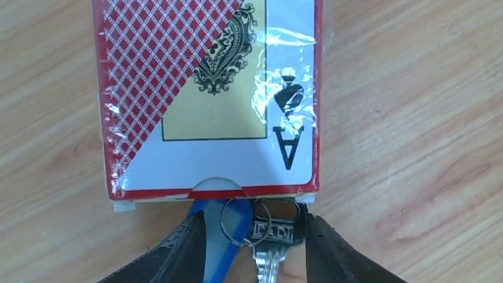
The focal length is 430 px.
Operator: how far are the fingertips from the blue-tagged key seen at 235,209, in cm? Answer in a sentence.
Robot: Distance from the claw tips to the blue-tagged key seen at 235,209 is estimated at 0.9 cm.
